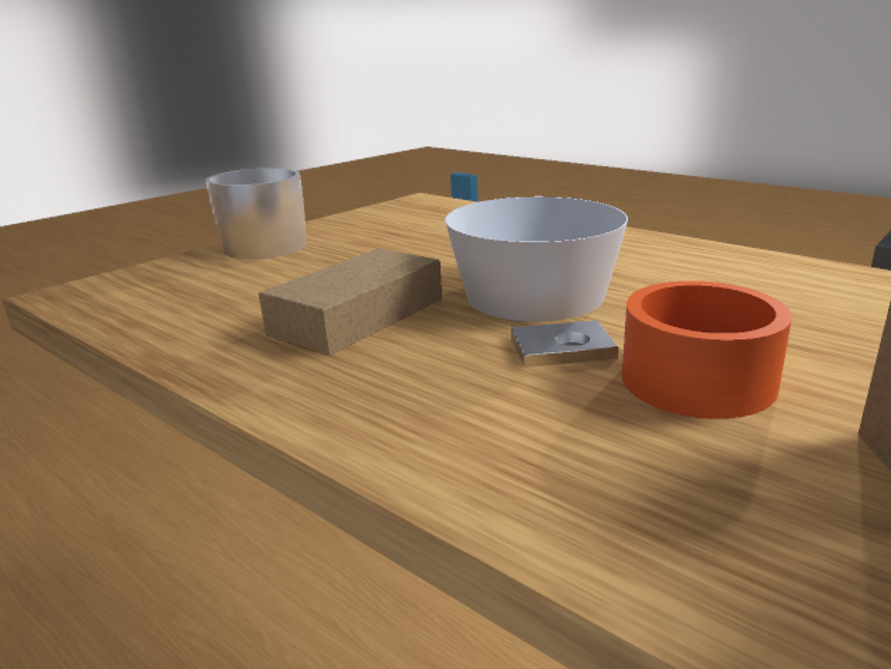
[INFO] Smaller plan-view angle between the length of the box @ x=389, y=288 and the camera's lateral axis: 53 degrees
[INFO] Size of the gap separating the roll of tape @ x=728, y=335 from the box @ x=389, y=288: 175mm
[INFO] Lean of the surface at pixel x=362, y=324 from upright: 0 degrees
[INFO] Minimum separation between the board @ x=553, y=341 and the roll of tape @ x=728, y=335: 8mm
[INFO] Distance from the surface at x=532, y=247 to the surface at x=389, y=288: 109mm
